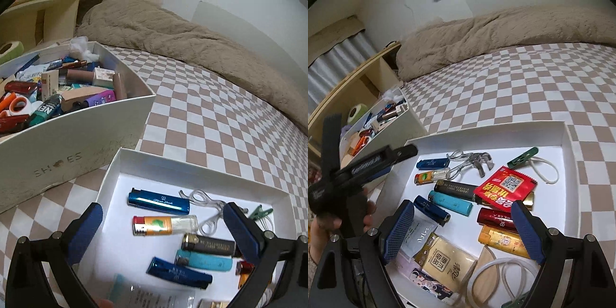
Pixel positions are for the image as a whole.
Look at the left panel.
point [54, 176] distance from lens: 15 centimeters.
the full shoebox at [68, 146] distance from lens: 13 centimeters.
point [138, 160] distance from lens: 18 centimeters.
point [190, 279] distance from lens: 12 centimeters.
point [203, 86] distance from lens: 43 centimeters.
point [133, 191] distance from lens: 18 centimeters.
